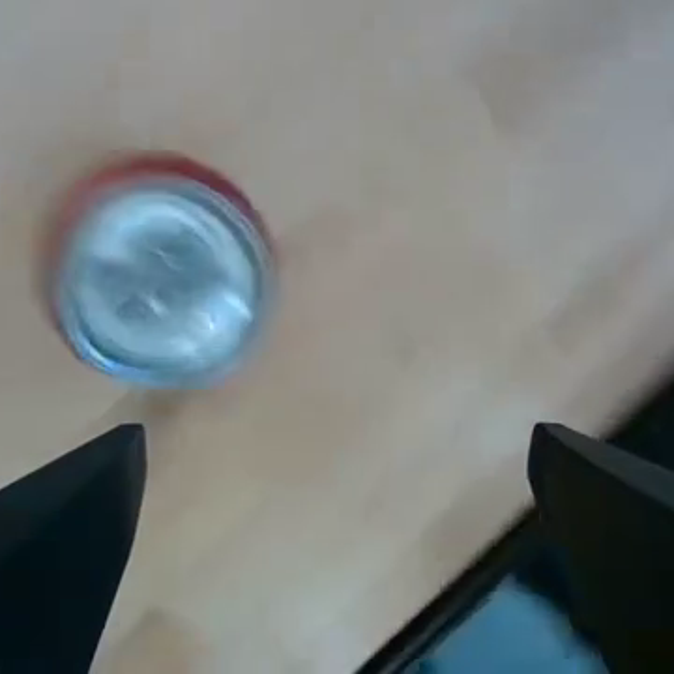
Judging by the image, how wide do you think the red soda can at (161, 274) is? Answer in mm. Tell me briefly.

Looks like 99 mm.

